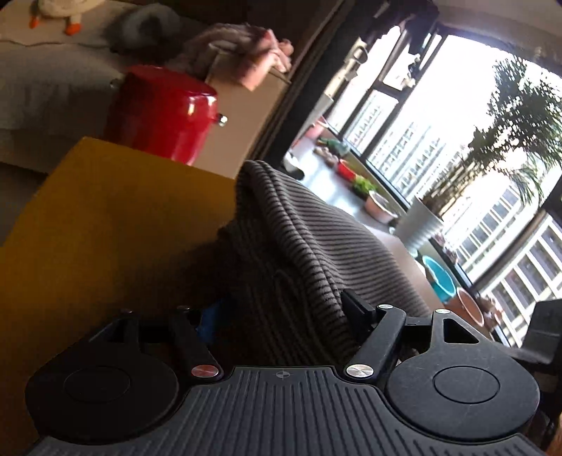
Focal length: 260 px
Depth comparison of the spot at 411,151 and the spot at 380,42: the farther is the spot at 380,42.
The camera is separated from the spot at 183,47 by 67 cm.
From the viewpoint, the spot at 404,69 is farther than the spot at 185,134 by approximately 196 cm.
